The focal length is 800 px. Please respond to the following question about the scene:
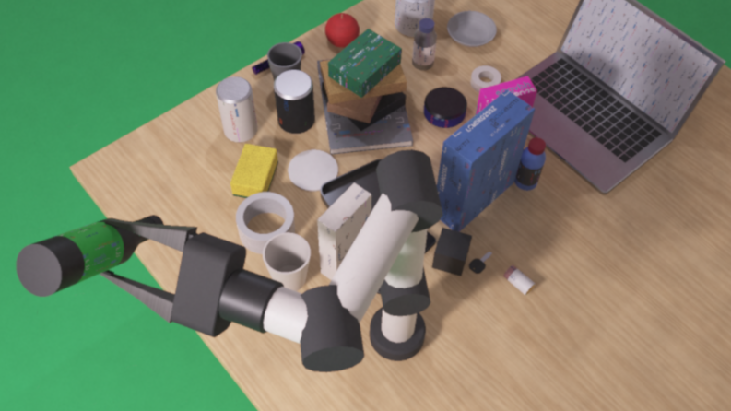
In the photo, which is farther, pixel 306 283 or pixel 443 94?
pixel 443 94

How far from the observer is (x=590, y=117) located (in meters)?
1.583

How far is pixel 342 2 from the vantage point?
8.691 ft

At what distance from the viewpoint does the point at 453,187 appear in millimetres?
1351

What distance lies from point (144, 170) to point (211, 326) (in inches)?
26.21

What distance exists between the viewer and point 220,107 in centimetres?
147.8

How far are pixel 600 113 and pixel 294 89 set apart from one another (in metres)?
0.610

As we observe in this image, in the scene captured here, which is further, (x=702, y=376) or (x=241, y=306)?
(x=702, y=376)

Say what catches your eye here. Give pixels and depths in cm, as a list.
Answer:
- jar (414, 1): 163.0 cm
- box (364, 63): 148.6 cm
- sponge (253, 170): 146.4 cm

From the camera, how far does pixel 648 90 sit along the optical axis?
61.29 inches

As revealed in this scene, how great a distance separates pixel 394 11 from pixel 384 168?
2.887 ft

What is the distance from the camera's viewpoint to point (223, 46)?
2.529 m

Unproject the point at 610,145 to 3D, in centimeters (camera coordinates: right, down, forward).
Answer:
(47.4, -11.7, 154.5)

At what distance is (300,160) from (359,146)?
11.8cm

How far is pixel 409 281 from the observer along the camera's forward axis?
111.7 centimetres

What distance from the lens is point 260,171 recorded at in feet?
4.801

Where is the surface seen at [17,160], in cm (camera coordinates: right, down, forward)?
(-98.7, -12.7, 226.9)
